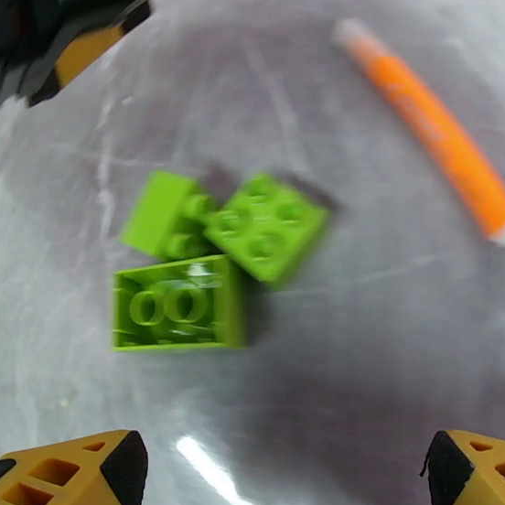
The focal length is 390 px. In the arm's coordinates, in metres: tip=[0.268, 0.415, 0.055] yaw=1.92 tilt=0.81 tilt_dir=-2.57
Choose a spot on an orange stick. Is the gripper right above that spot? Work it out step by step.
Orange stick: pixel (438, 135)
Spot straight below the gripper: (316, 434)
Gap right in the image ≈ 0.056 m
Gap up in the image ≈ 0.110 m
Image right, in the arm's axes = (cos(yaw), sin(yaw)) = (cos(1.92), sin(1.92)) = (-0.342, 0.940)
Image up, in the arm's axes = (-sin(yaw), cos(yaw)) = (-0.940, -0.342)
Move = gap right × image right + gap up × image up = 0.056 × (-0.342, 0.940) + 0.110 × (-0.940, -0.342) = (-0.123, 0.015) m
Goal = tip + move = (0.268, 0.415) + (-0.123, 0.015) = (0.145, 0.430) m
Distance to move = √((-0.123)² + 0.015²) = 0.124 m
Lined up (within 0.02 m)? 0.124 ≥ 0.02, so no
